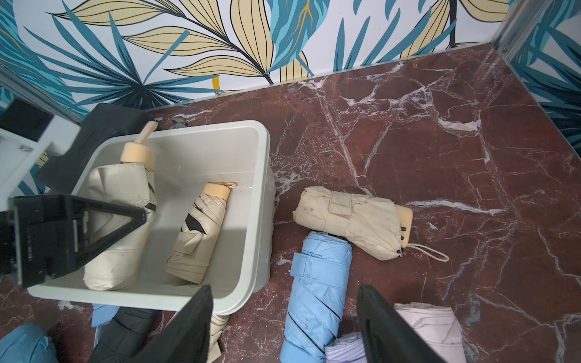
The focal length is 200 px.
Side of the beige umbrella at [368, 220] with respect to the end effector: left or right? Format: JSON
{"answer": "right"}

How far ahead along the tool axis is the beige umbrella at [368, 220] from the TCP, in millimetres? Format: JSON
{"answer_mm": 164}

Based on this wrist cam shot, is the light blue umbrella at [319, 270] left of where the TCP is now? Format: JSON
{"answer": false}

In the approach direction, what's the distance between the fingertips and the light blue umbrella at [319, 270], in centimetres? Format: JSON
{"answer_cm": 13.4}

